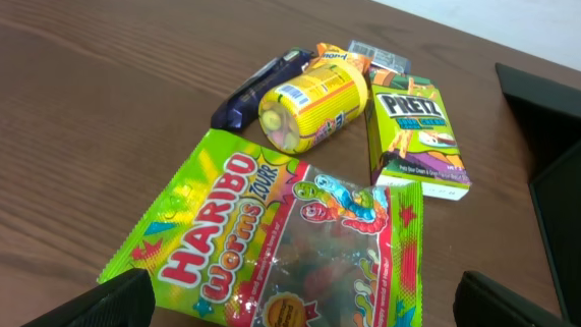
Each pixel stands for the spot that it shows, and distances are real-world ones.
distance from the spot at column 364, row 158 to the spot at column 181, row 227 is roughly 17 cm
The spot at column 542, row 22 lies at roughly 51 cm from the camera.
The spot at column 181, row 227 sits 22 cm from the camera.
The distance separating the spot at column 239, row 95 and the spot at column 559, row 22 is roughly 53 cm.
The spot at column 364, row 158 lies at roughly 30 cm from the camera.
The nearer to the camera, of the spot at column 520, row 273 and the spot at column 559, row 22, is the spot at column 520, row 273.
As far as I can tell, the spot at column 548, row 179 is 30 cm from the camera.
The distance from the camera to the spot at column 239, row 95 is 29 cm.
